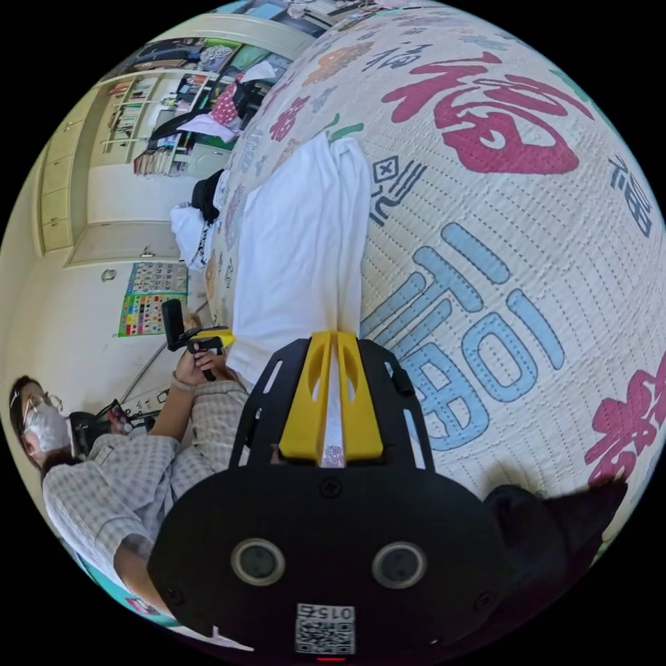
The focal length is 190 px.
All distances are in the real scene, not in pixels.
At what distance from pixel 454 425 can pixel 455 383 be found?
1.36 inches

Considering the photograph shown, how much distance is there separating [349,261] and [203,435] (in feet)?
1.472

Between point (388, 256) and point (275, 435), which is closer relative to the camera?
point (275, 435)

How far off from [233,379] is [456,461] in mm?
505

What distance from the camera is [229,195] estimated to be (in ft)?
1.594

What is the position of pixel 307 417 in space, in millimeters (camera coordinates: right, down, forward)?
(-10, 30, 70)

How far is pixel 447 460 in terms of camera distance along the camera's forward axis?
12.9cm

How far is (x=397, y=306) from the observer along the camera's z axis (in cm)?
14.9

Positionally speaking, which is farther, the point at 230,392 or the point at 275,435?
the point at 230,392

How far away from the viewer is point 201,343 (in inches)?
13.54

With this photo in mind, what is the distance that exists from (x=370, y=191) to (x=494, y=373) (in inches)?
7.09

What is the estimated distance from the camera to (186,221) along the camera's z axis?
22.46 inches

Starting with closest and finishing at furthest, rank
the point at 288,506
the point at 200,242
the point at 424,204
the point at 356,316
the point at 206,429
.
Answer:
1. the point at 288,506
2. the point at 424,204
3. the point at 356,316
4. the point at 206,429
5. the point at 200,242

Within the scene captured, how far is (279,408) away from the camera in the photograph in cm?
7.3

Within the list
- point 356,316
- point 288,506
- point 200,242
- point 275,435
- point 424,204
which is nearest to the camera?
point 288,506

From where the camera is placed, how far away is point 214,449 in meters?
0.319

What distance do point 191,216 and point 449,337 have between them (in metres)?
0.935

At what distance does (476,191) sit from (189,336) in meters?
0.499

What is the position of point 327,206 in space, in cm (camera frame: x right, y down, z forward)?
(-0.6, -14.0, 17.9)

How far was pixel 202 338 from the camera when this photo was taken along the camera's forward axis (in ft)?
1.134

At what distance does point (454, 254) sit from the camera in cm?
11.1

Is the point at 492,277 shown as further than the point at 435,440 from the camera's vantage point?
No

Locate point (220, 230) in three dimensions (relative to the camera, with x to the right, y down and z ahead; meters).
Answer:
(-0.393, -0.373, 0.546)
